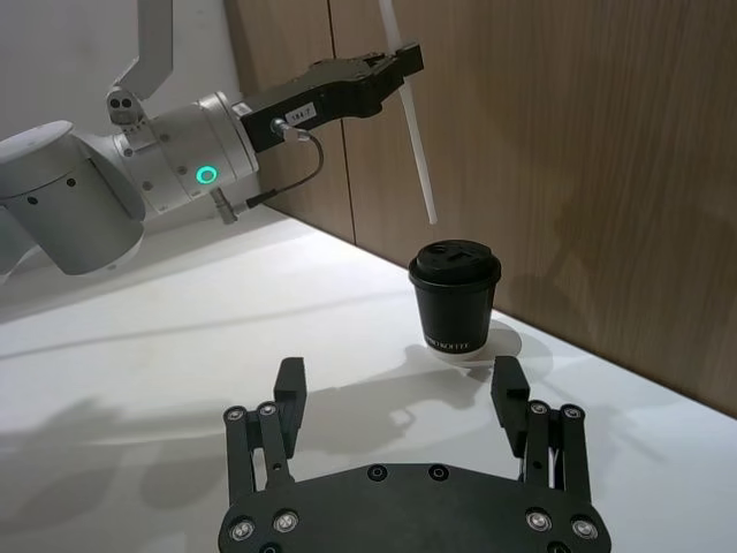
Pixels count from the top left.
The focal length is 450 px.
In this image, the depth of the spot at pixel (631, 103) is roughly 34.4 centimetres.
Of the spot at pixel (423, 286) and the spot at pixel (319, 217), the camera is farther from the spot at pixel (319, 217).
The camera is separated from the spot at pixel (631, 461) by 33.9 centimetres.
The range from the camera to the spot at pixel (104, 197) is 28.1 centimetres.
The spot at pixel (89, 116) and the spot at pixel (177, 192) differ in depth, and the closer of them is the spot at pixel (177, 192).
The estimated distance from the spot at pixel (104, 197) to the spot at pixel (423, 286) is 26.7 centimetres.
